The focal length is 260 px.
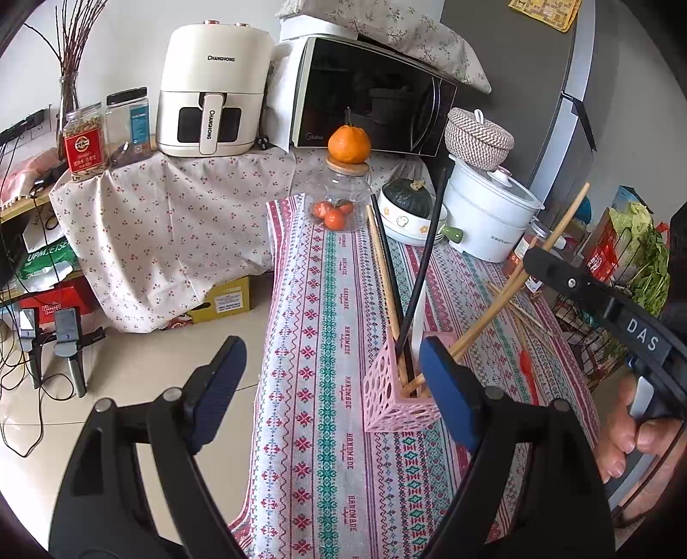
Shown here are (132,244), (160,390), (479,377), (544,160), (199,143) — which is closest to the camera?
(479,377)

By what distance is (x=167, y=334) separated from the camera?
590 mm

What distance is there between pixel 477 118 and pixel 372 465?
26.65 inches

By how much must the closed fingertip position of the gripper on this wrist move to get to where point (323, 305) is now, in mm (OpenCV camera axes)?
(-11, 14, 234)

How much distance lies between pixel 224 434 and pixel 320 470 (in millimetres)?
396

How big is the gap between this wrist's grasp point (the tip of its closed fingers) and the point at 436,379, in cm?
5.7

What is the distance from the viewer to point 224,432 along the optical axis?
1.570ft

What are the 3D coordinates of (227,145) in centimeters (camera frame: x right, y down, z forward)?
(-21.5, -25.8, 47.4)

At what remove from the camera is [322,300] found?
1.219ft

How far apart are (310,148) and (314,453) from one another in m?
0.571

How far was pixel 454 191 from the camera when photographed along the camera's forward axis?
20.47 inches

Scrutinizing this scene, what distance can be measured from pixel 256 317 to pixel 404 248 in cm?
43.7

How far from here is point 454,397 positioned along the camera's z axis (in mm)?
74

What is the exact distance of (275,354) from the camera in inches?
11.83

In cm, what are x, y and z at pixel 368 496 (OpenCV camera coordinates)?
(3.6, 22.2, 18.7)

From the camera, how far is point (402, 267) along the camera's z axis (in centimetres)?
46.7

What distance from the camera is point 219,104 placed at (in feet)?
1.185

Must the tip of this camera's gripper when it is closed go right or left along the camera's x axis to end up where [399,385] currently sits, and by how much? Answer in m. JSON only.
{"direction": "right", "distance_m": 0.053}

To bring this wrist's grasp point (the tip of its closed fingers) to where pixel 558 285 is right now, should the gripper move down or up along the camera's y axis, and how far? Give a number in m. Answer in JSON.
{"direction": "up", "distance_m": 0.026}

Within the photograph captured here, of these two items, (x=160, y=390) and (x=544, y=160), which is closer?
(x=160, y=390)

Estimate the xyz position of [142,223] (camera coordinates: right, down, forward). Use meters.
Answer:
(-0.403, -0.100, 0.451)

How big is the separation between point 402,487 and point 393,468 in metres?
0.026

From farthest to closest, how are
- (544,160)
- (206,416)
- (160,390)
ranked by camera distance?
(544,160) > (160,390) > (206,416)

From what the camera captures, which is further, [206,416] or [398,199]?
[398,199]

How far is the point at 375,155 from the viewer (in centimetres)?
65.6

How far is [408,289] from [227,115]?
473 mm

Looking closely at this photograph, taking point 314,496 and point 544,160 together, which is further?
point 544,160
